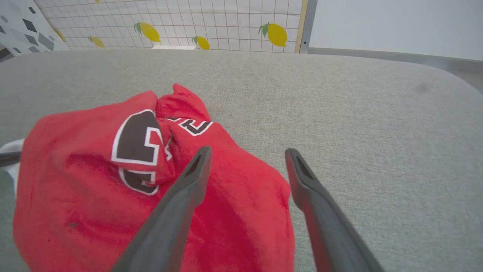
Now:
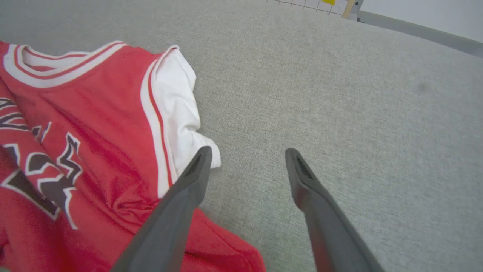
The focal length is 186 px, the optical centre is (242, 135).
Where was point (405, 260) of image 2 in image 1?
[359, 230]
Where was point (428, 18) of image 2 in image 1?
[367, 44]
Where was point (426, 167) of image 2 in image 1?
[363, 149]
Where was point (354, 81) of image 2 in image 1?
[293, 94]
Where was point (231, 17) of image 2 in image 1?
[190, 64]
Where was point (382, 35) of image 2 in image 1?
[313, 59]
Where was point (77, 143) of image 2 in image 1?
moved
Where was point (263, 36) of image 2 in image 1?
[217, 74]
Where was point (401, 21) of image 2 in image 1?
[345, 50]
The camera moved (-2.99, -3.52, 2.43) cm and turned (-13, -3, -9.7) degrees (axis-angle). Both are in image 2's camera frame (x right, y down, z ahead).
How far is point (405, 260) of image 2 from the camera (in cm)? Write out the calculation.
Same point in image 1: (359, 230)
Lens distortion: too large to triangulate
Depth ≈ 13.0 cm
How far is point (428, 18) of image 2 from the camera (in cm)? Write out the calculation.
Same point in image 1: (367, 44)
Lens distortion: too large to triangulate
Depth ≈ 71.3 cm
